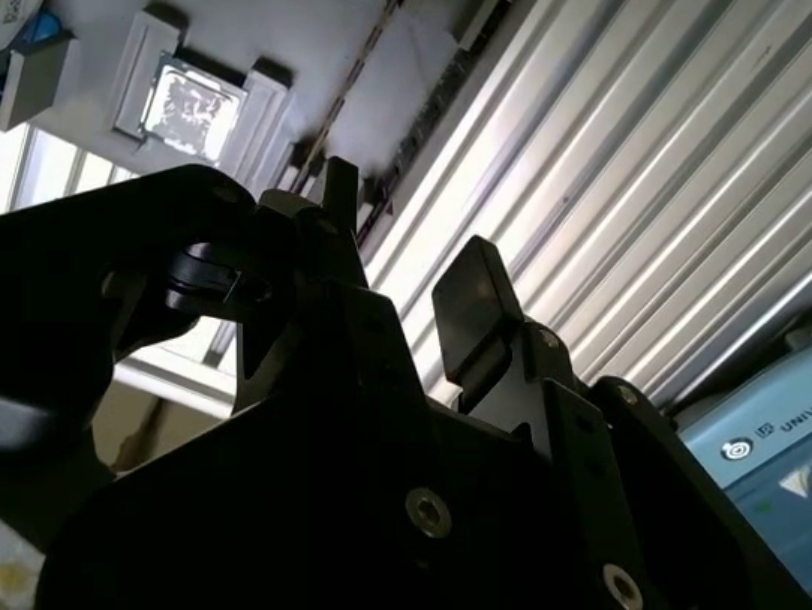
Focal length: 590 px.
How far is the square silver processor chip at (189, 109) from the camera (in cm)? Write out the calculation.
True span: about 3.5 cm
Opposite edges: (150, 92), (231, 128)
Span in pixels = sqrt((231 - 150)^2 + (128 - 92)^2) = 89 px
Depth = focal length * true span / span in pixels = 590 * 3.5 / 89 = 23.2 cm
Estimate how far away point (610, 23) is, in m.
0.249
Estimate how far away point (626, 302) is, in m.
0.322
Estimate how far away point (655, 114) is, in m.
0.269
